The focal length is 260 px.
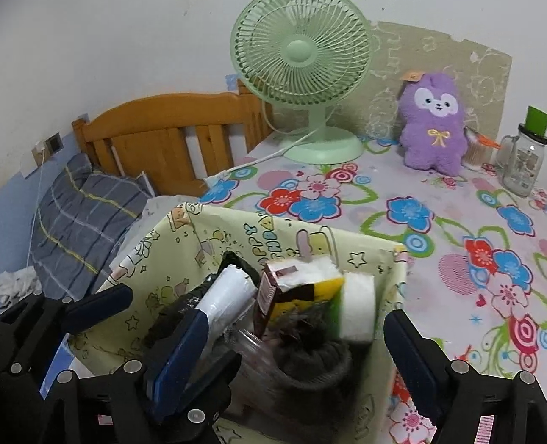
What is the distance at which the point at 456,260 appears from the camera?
0.863 ft

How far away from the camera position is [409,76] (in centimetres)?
42.8

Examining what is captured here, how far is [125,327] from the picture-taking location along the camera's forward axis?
173 millimetres

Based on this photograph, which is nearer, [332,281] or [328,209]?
[332,281]

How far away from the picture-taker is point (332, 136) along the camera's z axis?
0.519 meters

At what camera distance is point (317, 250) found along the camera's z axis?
0.625ft

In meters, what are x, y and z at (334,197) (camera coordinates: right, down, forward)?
(0.091, -0.039, 0.389)

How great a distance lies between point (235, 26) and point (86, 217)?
0.749m

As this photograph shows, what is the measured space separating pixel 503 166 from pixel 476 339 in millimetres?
421

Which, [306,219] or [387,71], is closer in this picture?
[306,219]

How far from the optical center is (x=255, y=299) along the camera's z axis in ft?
0.578

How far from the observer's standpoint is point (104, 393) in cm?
5.7

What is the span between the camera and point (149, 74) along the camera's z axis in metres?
0.671

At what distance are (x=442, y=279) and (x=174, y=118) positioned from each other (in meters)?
0.777

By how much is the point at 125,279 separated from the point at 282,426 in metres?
0.164

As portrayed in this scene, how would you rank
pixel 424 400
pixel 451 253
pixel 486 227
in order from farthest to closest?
pixel 486 227 → pixel 451 253 → pixel 424 400

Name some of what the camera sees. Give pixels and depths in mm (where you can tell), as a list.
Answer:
- glass jar [524,157]
- green desk fan [302,64]: 329 mm
- red-white carton [270,288]: 153 mm
- yellow-green sponge [353,301]: 155 mm
- purple plush toy [435,123]: 392 mm
- pale yellow cartoon-print fabric bin [158,250]: 207 mm

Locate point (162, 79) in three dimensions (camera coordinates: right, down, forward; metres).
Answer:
(-0.350, -0.443, 0.670)
